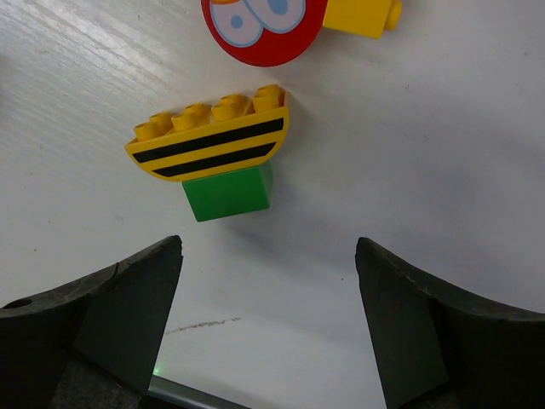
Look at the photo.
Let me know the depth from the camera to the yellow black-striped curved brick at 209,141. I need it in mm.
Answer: 124 mm
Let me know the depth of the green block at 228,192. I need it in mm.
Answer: 136 mm
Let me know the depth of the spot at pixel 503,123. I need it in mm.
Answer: 148 mm
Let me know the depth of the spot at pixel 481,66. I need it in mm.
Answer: 137 mm
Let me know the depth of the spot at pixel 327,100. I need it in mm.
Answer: 145 mm
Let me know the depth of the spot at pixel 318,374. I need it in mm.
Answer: 238 mm
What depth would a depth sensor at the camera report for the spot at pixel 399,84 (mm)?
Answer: 141 mm
